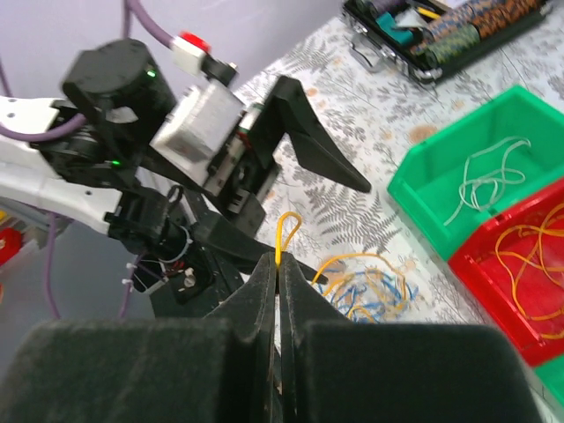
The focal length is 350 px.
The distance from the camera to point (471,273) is 0.353 metres.
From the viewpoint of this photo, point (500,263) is 0.379 metres away.
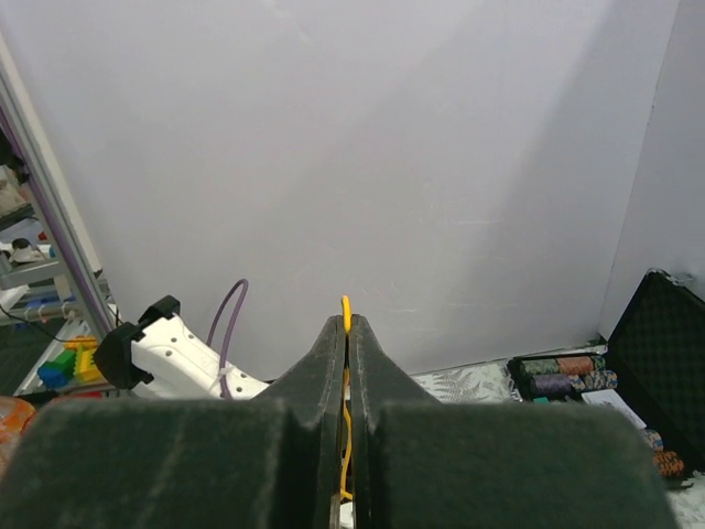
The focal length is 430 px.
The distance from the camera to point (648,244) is 0.841 metres.
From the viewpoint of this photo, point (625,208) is 0.877 metres away.
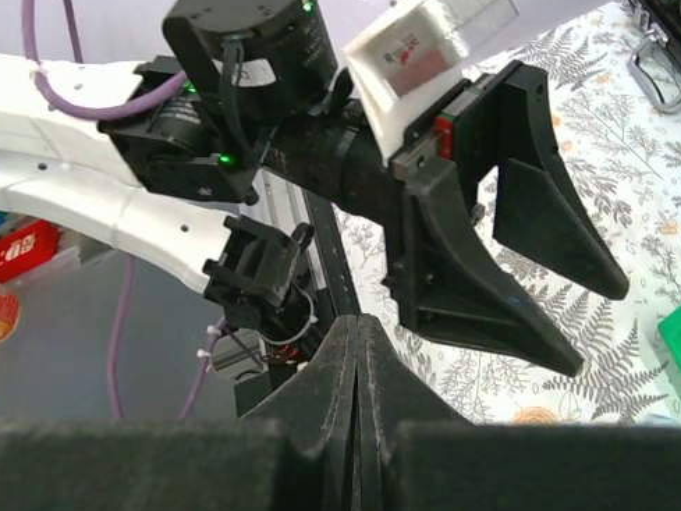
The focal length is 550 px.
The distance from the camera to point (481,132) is 0.244 metres.
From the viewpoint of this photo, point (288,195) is 0.705 metres away.
